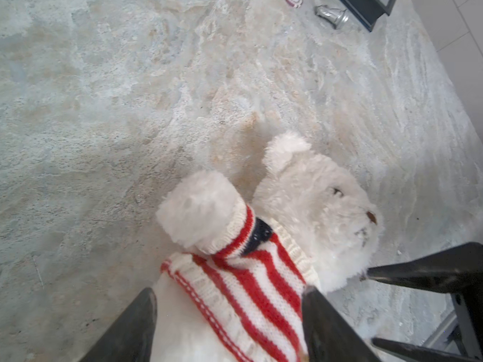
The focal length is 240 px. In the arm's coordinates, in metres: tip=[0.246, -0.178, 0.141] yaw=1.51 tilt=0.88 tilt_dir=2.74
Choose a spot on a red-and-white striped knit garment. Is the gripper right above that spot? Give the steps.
Red-and-white striped knit garment: at (245, 284)
Spot straight below the gripper: (192, 286)
Error right in the picture ≈ 0.032 m
Error up in the picture ≈ 0.000 m
Picture right, in the arm's axes = (cos(yaw), sin(yaw)) = (cos(1.51), sin(1.51)) = (0.061, 0.998)
Picture up, in the arm's axes = (-sin(yaw), cos(yaw)) = (-0.998, 0.061)
Move = error right × picture right + error up × picture up = 0.032 × (0.061, 0.998) + 0.000 × (-0.998, 0.061) = (0.002, 0.032) m
New position = tip + move = (0.246, -0.178) + (0.002, 0.032) = (0.248, -0.146) m
Distance to move = √(0.002² + 0.032²) = 0.032 m
Lined up (within 0.02 m)? 0.032 ≥ 0.02, so no
